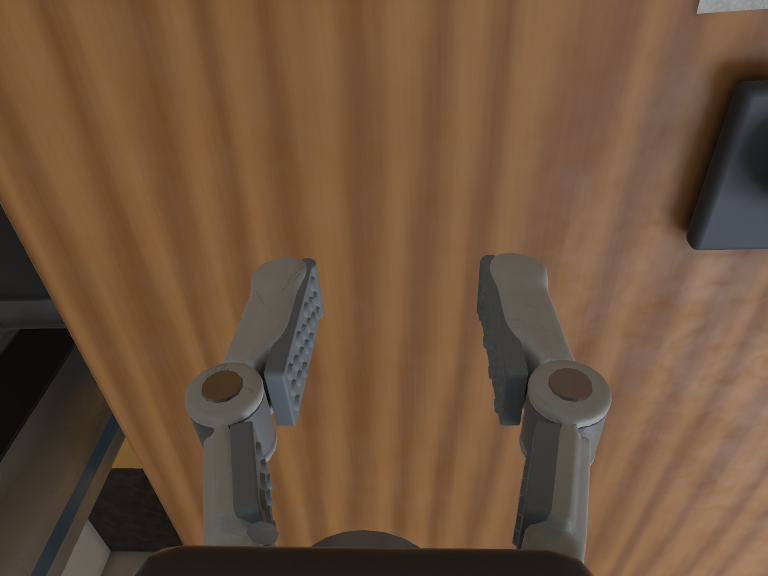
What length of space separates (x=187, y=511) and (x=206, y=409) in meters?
0.729

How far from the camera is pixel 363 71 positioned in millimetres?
377

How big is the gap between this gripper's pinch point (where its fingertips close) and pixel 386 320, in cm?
39.5

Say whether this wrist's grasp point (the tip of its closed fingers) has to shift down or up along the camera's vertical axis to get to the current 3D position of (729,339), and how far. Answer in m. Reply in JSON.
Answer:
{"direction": "down", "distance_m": 0.041}

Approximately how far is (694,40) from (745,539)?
2.148 ft

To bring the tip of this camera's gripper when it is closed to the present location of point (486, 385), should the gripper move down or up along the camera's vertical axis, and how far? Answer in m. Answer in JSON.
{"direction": "down", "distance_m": 0.090}

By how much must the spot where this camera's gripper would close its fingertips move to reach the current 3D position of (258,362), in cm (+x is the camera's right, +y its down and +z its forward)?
(-2.5, 0.8, -1.8)

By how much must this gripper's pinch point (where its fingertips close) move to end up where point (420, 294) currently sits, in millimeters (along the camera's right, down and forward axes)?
(28, 0, 374)

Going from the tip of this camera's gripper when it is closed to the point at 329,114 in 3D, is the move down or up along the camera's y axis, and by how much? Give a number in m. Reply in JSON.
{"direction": "up", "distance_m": 0.125}

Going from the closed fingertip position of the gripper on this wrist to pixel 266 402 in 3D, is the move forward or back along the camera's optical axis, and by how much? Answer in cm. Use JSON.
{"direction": "back", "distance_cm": 2.1}

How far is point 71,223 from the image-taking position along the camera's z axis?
461 mm

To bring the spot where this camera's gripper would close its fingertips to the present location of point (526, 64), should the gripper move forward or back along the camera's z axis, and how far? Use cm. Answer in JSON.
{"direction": "forward", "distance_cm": 25.0}

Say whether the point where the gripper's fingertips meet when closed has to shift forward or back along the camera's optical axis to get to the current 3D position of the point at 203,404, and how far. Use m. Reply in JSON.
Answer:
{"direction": "back", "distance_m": 0.028}

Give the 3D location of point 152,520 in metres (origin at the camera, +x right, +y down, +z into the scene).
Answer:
(-0.883, 0.887, 2.194)

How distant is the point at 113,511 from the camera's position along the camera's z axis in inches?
85.61

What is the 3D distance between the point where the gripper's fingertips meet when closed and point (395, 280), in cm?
36.6

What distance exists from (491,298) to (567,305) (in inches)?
16.10

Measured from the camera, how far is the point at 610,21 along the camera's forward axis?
1.157ft

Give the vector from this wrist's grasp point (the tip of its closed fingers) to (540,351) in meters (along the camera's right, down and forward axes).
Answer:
(0.024, 0.006, -0.022)

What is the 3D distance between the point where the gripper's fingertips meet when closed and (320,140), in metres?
0.313
